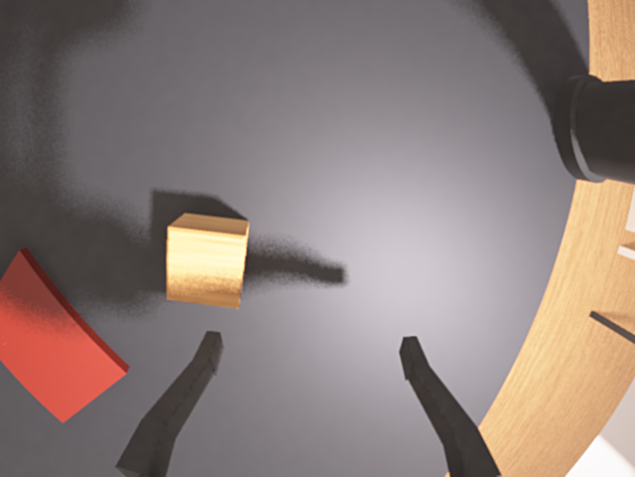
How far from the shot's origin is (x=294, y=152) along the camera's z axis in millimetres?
166

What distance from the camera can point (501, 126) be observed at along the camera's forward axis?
18.1cm

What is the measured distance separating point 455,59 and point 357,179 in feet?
0.334

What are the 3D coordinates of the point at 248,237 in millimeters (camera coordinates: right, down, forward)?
(-38, -1, 174)

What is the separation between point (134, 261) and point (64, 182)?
0.217 feet

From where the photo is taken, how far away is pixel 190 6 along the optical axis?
0.441ft

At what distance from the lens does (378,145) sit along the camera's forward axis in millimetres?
172

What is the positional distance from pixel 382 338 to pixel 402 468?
177 millimetres

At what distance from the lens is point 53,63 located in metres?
0.125

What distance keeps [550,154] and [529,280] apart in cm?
10.1

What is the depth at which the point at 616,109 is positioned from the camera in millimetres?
132

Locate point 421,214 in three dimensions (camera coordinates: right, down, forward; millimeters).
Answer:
(63, -15, 187)

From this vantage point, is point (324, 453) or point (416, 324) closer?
point (416, 324)

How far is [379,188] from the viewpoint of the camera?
17.9 centimetres

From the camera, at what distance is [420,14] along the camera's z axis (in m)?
0.154

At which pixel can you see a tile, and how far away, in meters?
[52,342], 0.160 meters

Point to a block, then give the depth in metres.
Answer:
(206,259), 0.137 metres

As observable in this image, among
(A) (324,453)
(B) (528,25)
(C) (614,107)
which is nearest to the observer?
(C) (614,107)

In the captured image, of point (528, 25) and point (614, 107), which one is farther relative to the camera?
point (528, 25)
